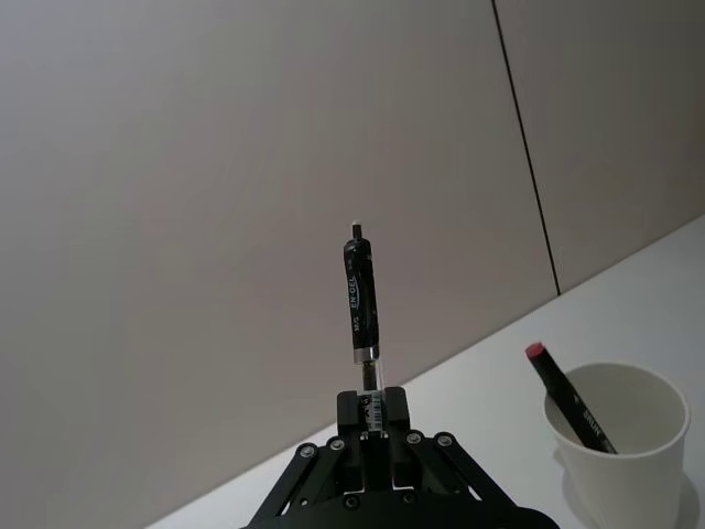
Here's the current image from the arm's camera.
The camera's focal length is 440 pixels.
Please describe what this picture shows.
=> The picture shows a black robotic gripper holding an item upright in front of a plain wall, with a white surface and a cup to the right.
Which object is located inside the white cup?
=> A dark marker with a reddish end is inside the white cup.
What's the distance to the black pen at (360, 295) from the camera position?
=> 17 cm
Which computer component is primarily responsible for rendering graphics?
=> The graphics processing unit (GPU)
What's the distance to the point at (658, 300) from the camera position?
=> 53 cm
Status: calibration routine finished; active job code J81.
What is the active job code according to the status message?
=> J81
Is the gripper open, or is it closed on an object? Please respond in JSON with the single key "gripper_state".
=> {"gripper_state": "closed"}
Length of the straight line joining the black pen at (360, 295) and the point at (4, 308)?
=> 38 cm
